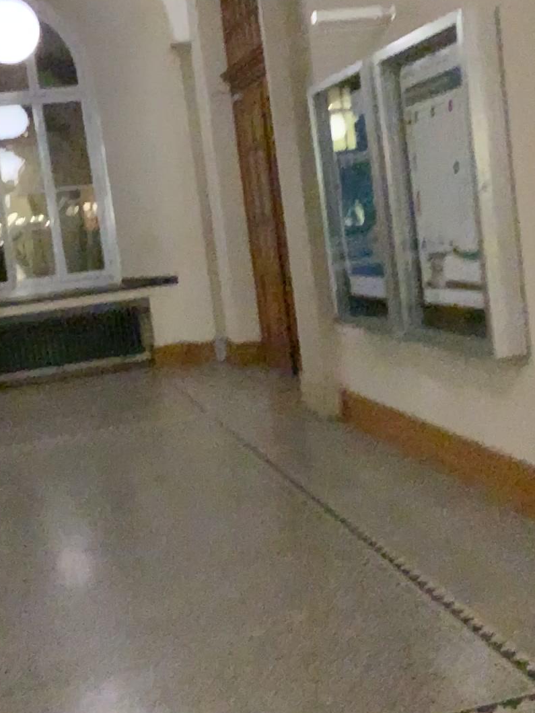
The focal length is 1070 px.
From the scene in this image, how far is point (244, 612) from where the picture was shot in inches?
162

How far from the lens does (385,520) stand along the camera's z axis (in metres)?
5.02

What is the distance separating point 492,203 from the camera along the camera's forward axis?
4.67 metres

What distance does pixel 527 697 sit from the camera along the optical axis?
3139 mm

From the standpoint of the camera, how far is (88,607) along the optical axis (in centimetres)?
434

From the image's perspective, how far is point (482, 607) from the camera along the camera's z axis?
3860 mm

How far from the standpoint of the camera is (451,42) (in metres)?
4.66
